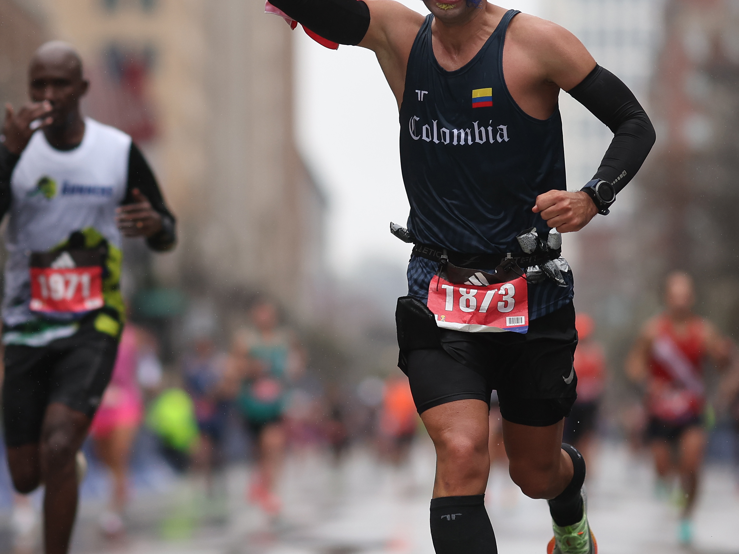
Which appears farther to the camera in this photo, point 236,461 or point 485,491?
point 236,461

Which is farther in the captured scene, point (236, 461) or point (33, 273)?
point (236, 461)

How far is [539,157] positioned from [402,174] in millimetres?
401

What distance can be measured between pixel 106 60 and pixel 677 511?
1594 inches

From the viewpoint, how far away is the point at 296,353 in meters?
20.5

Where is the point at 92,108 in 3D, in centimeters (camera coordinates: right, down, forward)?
(-614, -375, 4832)

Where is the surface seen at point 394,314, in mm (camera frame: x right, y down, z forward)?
(67, 99, 5699)

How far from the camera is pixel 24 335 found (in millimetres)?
8168

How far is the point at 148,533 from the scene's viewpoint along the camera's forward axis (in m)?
16.2

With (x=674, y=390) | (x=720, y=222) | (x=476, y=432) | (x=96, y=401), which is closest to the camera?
(x=476, y=432)

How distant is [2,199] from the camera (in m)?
8.08

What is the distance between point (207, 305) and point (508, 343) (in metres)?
66.6

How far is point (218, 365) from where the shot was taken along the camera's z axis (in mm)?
34153

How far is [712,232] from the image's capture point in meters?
59.2

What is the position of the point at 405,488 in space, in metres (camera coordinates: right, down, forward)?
(0.49, 2.88, 29.61)

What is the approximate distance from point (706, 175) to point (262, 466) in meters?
42.3

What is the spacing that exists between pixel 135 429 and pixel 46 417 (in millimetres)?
10122

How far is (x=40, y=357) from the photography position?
8.15m

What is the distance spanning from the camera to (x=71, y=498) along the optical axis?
316 inches

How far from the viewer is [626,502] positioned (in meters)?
22.9

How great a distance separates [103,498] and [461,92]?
767 inches

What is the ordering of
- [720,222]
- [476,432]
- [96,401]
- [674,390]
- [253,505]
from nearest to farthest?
[476,432]
[96,401]
[674,390]
[253,505]
[720,222]
